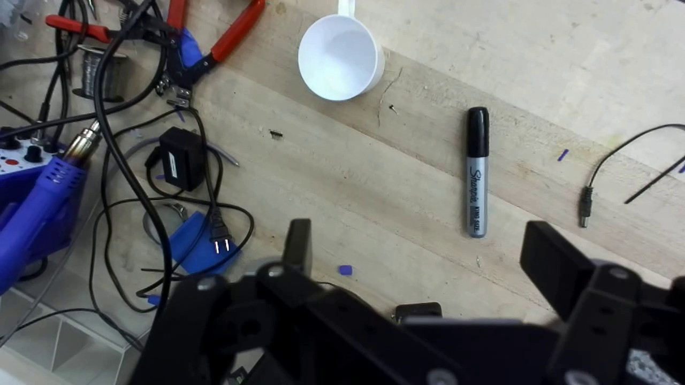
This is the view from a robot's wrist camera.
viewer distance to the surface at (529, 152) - 41cm
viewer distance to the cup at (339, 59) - 35cm
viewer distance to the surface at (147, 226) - 53cm
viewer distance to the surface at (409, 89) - 42cm
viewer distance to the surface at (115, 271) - 58cm
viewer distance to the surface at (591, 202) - 40cm
